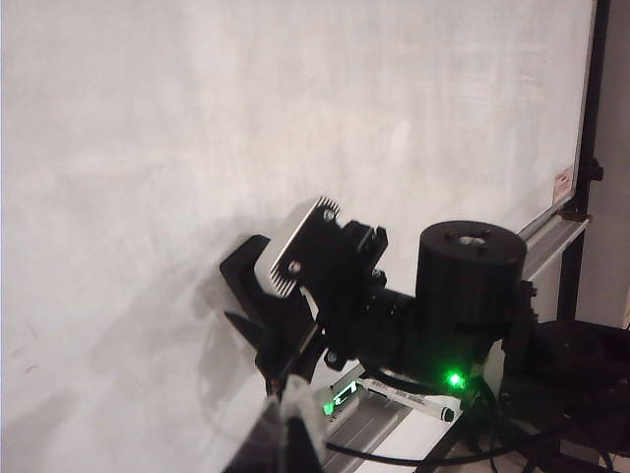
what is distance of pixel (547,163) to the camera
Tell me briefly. Depth: 812 mm.
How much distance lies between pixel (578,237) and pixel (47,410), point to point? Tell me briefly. Close to 1041 mm.
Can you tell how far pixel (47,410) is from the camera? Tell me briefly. It's roughly 303 mm from the lens.
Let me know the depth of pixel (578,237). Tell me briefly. That's 1007 mm.
